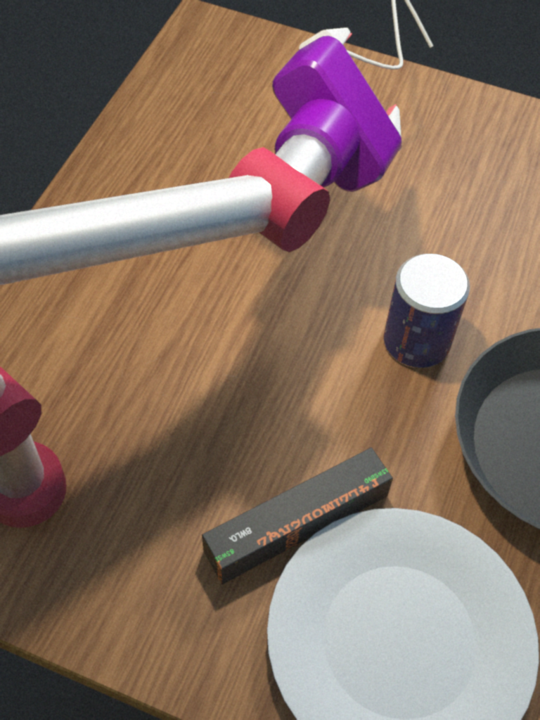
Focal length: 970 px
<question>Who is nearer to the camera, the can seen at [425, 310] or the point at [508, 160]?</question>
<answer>can seen at [425, 310]</answer>
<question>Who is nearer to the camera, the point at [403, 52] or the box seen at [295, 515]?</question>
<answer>box seen at [295, 515]</answer>
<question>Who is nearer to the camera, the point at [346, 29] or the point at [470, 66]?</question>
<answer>point at [346, 29]</answer>
